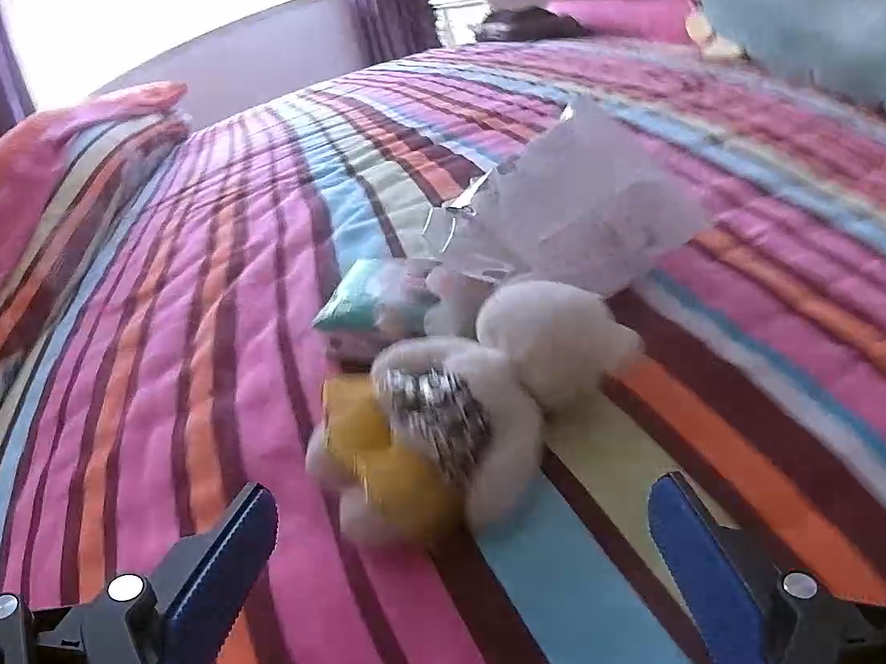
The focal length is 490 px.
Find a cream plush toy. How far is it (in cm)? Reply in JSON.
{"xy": [428, 446], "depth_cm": 14.4}
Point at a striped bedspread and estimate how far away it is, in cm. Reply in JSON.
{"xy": [860, 374], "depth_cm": 15.1}
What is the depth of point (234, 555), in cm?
8.7
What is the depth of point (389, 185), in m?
0.36
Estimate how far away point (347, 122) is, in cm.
58.4
